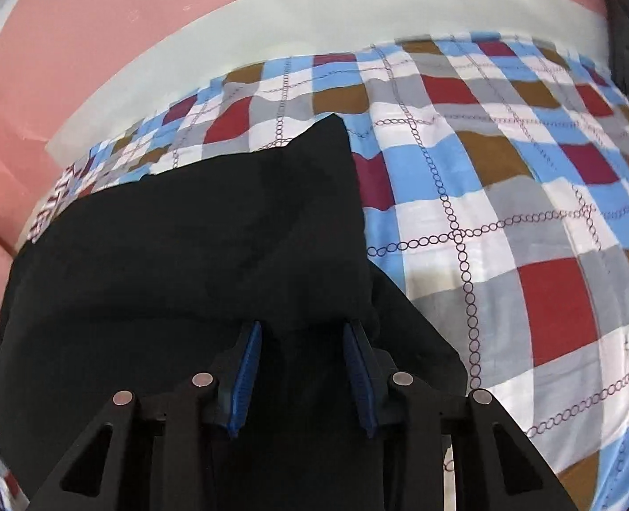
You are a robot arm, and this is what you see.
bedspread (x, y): x=501, y=193
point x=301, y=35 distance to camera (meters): 0.369
